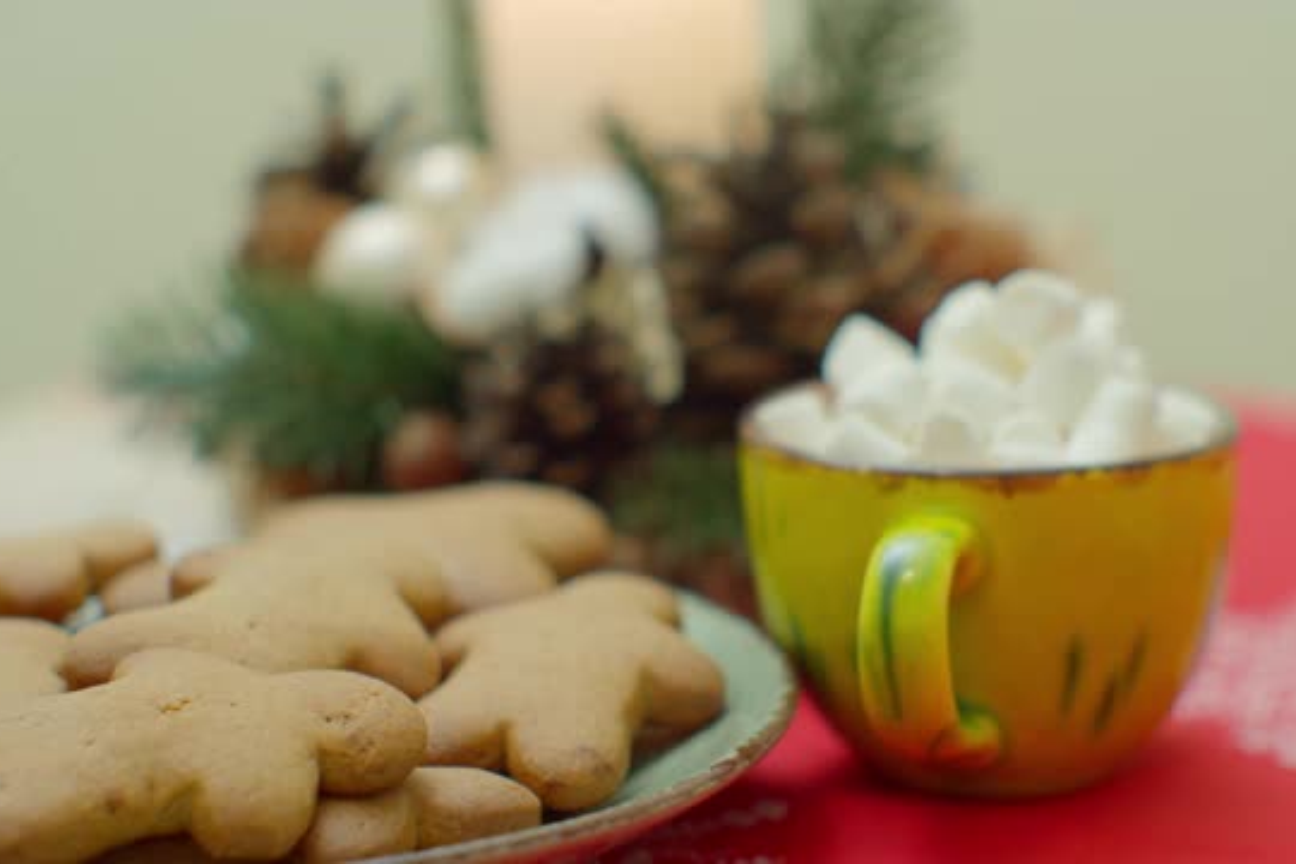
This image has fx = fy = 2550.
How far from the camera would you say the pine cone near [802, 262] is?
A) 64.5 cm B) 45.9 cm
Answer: A)
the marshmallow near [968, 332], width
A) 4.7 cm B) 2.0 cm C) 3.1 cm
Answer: B)
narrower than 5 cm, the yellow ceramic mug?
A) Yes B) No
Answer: B)
